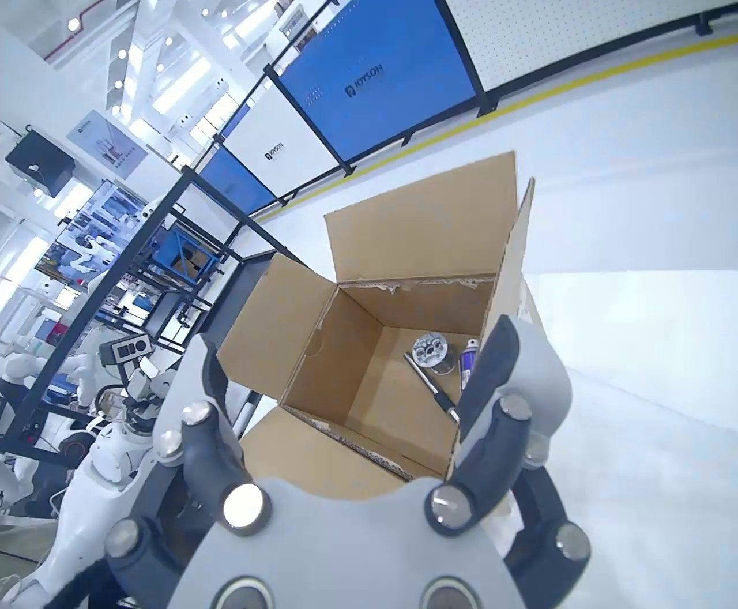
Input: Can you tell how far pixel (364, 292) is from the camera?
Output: 478 mm
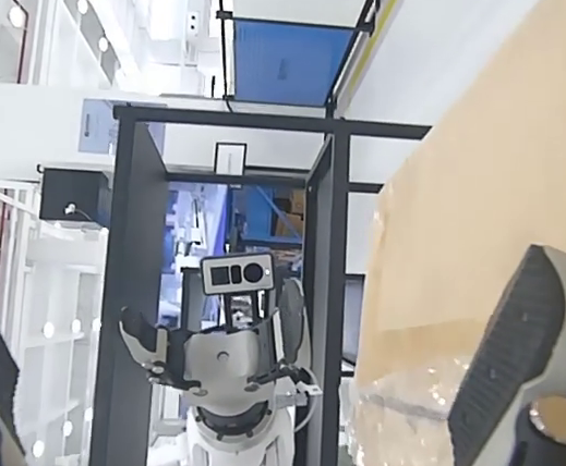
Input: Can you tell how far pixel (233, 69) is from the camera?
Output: 3405 mm
